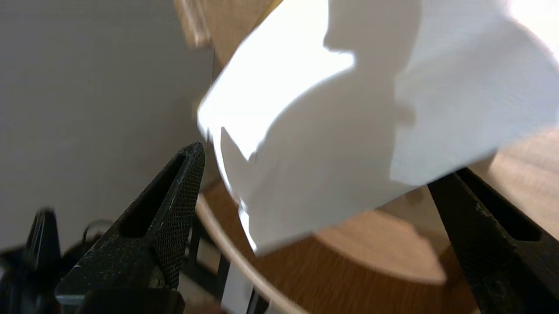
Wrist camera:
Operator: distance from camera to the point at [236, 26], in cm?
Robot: 20.9 centimetres
